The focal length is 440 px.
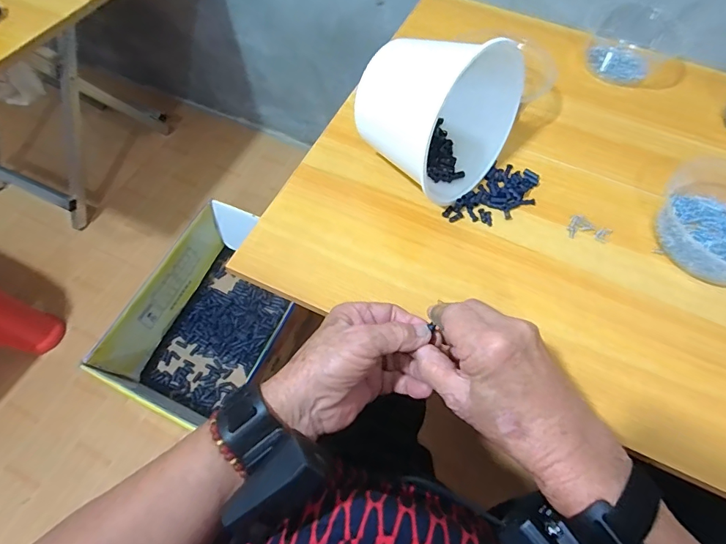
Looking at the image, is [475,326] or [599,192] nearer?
[475,326]

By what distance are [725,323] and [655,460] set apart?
0.552 feet

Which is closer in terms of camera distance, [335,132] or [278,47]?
[335,132]

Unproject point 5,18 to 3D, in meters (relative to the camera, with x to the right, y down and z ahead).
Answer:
(-0.534, -0.381, 0.636)

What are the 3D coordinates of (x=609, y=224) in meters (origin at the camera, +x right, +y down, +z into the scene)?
(0.280, -0.056, 0.488)

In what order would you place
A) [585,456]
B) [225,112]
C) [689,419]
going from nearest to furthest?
[585,456], [689,419], [225,112]

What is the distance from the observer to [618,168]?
54.1 cm

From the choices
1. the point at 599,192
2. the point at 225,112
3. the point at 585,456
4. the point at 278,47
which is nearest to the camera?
the point at 585,456

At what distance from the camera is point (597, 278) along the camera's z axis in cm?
45.7

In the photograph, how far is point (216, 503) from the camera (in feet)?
0.979

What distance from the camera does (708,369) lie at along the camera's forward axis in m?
0.408

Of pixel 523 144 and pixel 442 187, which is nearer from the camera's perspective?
pixel 442 187

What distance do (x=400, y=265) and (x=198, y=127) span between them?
1.040 metres

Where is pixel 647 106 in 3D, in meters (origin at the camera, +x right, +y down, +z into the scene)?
(0.403, -0.235, 0.594)

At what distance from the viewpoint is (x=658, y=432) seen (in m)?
0.380

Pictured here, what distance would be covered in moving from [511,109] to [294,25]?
2.077ft

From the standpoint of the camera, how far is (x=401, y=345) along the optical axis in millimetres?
334

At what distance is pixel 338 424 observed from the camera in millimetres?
337

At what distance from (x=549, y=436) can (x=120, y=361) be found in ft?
2.546

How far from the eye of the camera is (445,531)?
32.2cm

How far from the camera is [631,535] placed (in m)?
0.257

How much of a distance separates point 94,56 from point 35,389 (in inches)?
38.29

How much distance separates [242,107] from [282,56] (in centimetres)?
26.2
